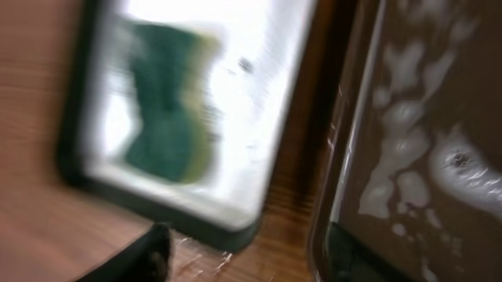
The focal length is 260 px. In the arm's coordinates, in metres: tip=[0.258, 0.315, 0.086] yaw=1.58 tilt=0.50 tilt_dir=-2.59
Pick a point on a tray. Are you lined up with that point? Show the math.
Tray: at (439, 93)
Spot straight below the gripper: (284, 186)
Gap right in the image ≈ 0.097 m
Gap up in the image ≈ 0.064 m
Image right, in the arm's axes = (cos(yaw), sin(yaw)) = (cos(1.58), sin(1.58)) = (-0.009, 1.000)
Image up, in the arm's axes = (-sin(yaw), cos(yaw)) = (-1.000, -0.009)
Move = gap right × image right + gap up × image up = 0.097 × (-0.009, 1.000) + 0.064 × (-1.000, -0.009) = (-0.065, 0.096) m
New position = tip + move = (0.258, 0.315) + (-0.065, 0.096) = (0.193, 0.411) m
Distance to move = √((-0.065)² + 0.096²) = 0.116 m
Lined up (within 0.02 m)? 0.116 ≥ 0.02, so no
